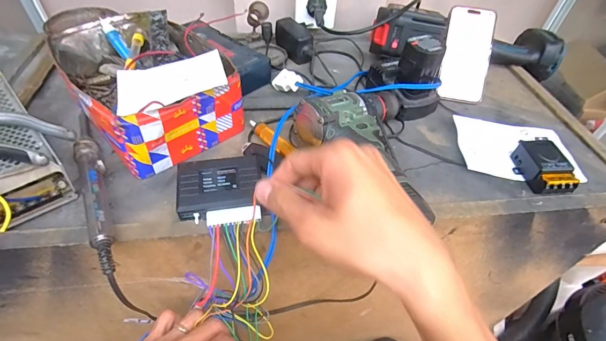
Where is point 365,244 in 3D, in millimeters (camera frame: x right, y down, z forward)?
(38, 45, 204)

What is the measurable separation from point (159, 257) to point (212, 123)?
16.0cm

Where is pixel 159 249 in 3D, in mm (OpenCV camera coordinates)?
(-143, 79, 337)

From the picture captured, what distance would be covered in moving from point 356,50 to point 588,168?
15.10 inches

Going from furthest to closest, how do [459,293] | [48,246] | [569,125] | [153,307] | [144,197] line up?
[569,125]
[153,307]
[144,197]
[48,246]
[459,293]

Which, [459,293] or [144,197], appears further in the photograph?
[144,197]

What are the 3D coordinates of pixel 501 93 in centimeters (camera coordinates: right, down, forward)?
(32.3, -12.6, 54.7)

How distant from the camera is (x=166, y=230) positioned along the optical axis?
1.071 feet

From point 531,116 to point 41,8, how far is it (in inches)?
35.04

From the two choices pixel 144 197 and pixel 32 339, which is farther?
pixel 32 339

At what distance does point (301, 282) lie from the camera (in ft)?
1.429

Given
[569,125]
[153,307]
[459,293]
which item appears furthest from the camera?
[569,125]

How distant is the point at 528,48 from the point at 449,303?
56.6 centimetres

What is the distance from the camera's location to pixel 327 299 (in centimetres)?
47.6

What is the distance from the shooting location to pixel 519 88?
55.5cm

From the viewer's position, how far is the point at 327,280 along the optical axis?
1.445ft

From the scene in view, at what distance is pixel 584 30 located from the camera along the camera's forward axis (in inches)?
30.61

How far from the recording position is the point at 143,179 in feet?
1.240

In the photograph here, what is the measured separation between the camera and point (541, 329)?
710 mm

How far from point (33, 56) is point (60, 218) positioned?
363mm

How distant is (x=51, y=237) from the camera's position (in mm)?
315

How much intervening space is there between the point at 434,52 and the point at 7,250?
1.647ft

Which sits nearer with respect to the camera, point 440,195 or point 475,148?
point 440,195
